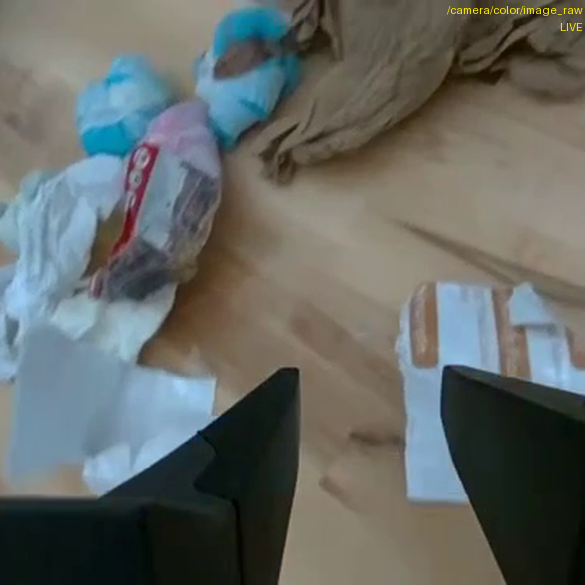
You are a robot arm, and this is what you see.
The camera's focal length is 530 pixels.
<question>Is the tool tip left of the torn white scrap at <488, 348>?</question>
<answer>Yep.</answer>
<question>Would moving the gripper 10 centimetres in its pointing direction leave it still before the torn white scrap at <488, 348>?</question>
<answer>Nope.</answer>
